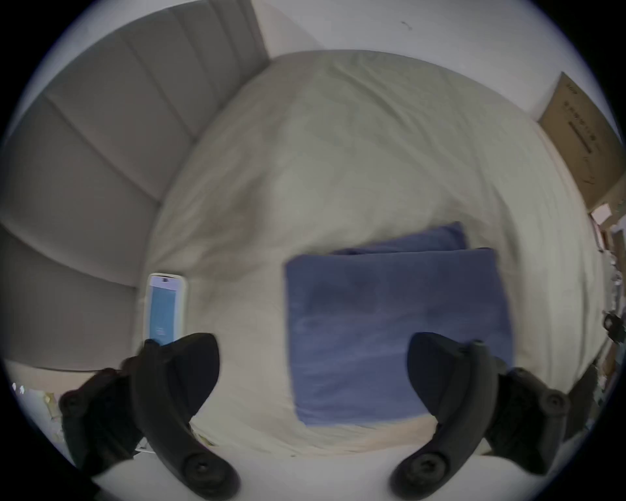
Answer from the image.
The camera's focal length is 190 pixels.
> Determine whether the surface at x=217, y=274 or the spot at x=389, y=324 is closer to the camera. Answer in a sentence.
Comparing the surface at x=217, y=274 with the spot at x=389, y=324, the nearer to the camera is the spot at x=389, y=324.
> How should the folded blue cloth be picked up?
Grip it gently through all its layers and lift slowly so it stays folded.
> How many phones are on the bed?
There is one phone on the bed.
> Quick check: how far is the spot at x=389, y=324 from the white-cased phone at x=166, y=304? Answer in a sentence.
The actual distance between the spot at x=389, y=324 and the white-cased phone at x=166, y=304 is close to 279 mm.
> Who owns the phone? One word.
Unknown
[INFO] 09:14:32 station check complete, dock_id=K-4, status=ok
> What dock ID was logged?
The logged dock ID is K-4.
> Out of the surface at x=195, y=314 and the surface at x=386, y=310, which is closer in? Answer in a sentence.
Weighing the surface at x=195, y=314 against the surface at x=386, y=310 for camera distance, the nearer is the surface at x=386, y=310.
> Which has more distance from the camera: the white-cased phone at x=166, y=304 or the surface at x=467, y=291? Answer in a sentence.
When the surface at x=467, y=291 and the white-cased phone at x=166, y=304 are compared by camera distance, the farther is the white-cased phone at x=166, y=304.
